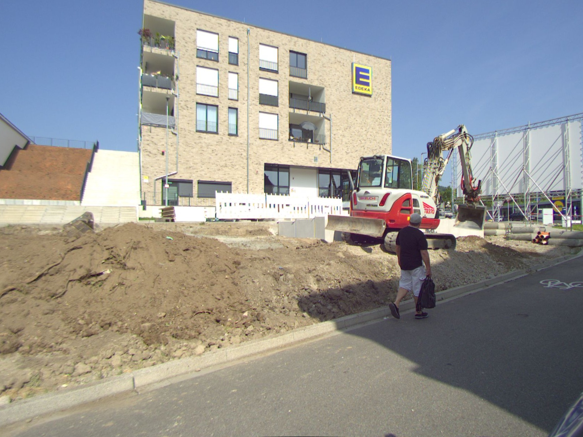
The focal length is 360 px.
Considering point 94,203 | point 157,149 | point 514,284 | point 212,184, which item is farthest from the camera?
point 212,184

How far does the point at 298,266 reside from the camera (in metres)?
7.10

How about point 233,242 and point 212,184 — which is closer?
point 233,242

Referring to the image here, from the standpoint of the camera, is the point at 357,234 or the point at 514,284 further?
the point at 357,234

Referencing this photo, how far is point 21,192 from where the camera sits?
88.0 feet

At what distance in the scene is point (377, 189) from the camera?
9.31 metres

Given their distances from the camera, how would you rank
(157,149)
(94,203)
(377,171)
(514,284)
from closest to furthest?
(514,284) < (377,171) < (94,203) < (157,149)

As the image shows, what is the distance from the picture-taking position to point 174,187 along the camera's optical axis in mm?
30176

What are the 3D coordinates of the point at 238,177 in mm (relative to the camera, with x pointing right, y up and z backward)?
(-4721, 3448, -32123)

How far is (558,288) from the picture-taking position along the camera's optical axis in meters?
7.76

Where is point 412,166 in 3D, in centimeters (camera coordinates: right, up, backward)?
(349, 144, -1033)

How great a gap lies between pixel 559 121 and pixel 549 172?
2.29 meters

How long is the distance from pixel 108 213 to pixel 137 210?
2.02 m

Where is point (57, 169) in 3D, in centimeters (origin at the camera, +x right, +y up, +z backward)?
(-2041, 416, -3215)

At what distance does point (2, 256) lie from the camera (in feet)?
17.3

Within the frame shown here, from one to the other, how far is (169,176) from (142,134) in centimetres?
371

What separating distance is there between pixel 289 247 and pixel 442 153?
19.9 feet

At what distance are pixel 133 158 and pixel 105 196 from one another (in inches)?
355

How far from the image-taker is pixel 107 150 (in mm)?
38785

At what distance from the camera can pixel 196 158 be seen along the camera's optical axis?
101 feet

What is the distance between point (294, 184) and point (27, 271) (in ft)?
105

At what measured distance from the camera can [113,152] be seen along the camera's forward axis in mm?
38708

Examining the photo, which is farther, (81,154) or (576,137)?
(81,154)
